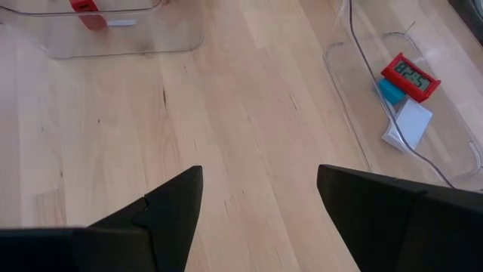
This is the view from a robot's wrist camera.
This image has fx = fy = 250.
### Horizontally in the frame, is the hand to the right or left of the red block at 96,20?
right

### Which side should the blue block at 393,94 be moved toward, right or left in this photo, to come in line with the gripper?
left

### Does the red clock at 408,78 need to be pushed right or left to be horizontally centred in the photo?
left

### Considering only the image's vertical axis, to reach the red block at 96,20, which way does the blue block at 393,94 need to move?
up

